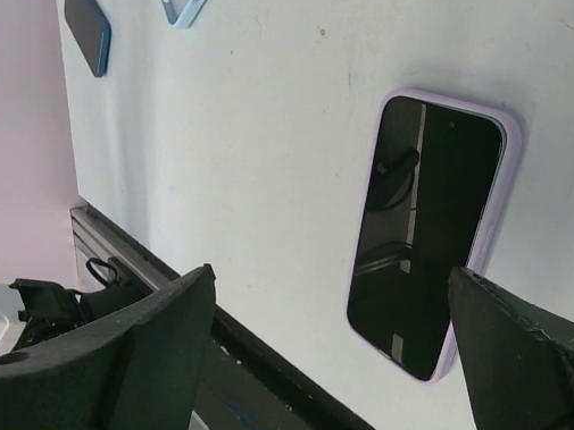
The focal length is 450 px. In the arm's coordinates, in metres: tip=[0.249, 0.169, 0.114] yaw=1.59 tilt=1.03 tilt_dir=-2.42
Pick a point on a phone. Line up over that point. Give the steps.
Phone: at (427, 233)
Where the gripper would land: (468, 236)
Error right in the image ≈ -0.023 m
Error up in the image ≈ -0.002 m
Image right, in the arm's axes = (cos(yaw), sin(yaw)) = (cos(1.59), sin(1.59)) = (-0.019, 1.000)
Image up, in the arm's axes = (-sin(yaw), cos(yaw)) = (-1.000, -0.019)
Move = error right × image right + error up × image up = -0.023 × (-0.019, 1.000) + (-0.002) × (-1.000, -0.019) = (0.002, -0.023) m
Goal = tip + move = (0.249, 0.169) + (0.002, -0.023) = (0.251, 0.146) m
Distance to move = √(0.002² + (-0.023)²) = 0.023 m
Lined up already (within 0.02 m)? 0.023 ≥ 0.02, so no
